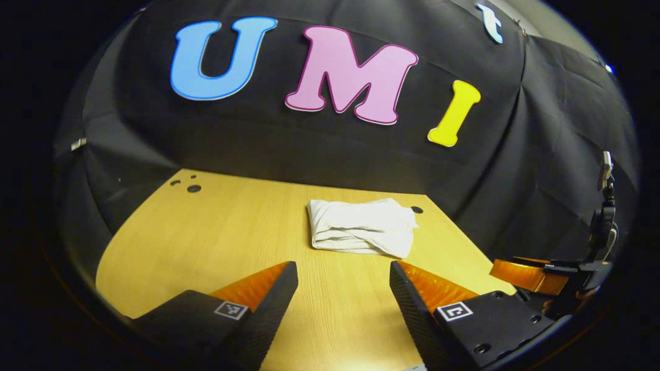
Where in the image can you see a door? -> not in frame
Work out how far the wooden table located at (199, 235) is from the camera's viewpoint. Roughly is fine. Spell it out. -> forty-three centimetres
